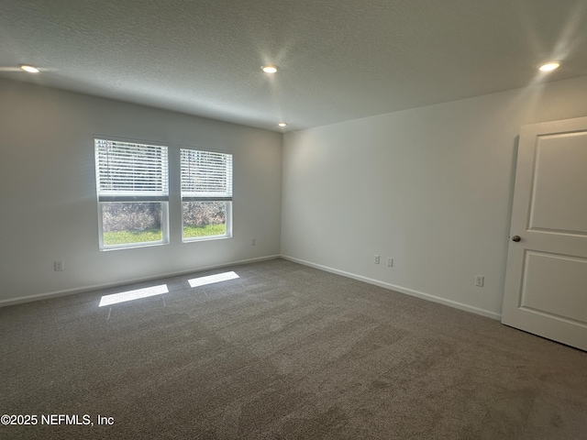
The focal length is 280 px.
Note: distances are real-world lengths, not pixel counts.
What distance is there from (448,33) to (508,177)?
1834 mm

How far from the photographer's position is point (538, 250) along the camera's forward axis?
2.80 metres

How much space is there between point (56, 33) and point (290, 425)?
312 centimetres

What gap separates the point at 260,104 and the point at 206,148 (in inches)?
53.5

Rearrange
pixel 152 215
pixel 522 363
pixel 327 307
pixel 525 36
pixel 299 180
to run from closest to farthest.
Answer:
pixel 525 36 → pixel 522 363 → pixel 327 307 → pixel 152 215 → pixel 299 180

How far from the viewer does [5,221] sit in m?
3.14

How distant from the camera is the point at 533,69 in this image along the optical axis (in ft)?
8.09

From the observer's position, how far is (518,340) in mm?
2717

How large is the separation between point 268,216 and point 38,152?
3.42 meters

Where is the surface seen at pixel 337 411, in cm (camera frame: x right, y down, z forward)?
(28, 121, 179)

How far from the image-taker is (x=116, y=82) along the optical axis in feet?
9.93

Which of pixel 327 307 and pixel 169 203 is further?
pixel 169 203

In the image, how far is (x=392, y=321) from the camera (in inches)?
120

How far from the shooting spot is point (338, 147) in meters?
4.62

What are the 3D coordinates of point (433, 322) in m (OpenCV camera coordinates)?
(1.51, 1.11, 3.06)

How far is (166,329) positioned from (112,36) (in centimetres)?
253

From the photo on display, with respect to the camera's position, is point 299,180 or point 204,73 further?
point 299,180

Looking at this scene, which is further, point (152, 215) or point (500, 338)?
point (152, 215)

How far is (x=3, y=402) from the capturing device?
1.78m

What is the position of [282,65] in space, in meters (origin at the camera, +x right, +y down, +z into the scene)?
(-0.09, -1.38, 2.52)

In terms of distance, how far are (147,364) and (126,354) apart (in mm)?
271

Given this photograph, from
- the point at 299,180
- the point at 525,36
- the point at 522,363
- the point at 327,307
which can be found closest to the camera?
the point at 525,36

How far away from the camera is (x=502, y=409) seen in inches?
72.1
